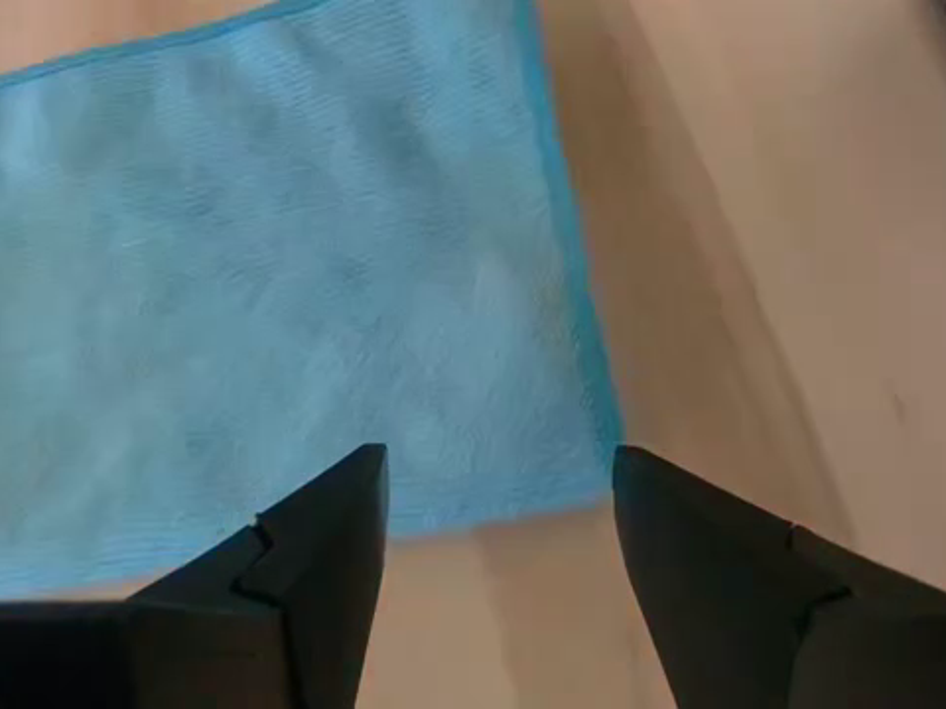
<question>Along the gripper's pointing direction, how far is the fingertip plane from the blue towel at (194, 249) in cm? Round it.</question>
<answer>Approx. 7 cm</answer>
<question>What lateral correction lines the TCP up with the blue towel at (194, 249) in cm? Round it.</question>
<answer>Left 8 cm</answer>
<question>In camera terms, does the TCP go up or down to point at the blue towel at (194, 249)?</question>
<answer>Up</answer>
